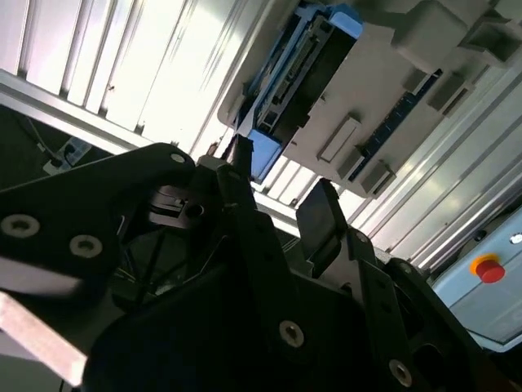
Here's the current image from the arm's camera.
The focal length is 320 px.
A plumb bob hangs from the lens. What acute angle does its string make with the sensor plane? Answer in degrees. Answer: 58°
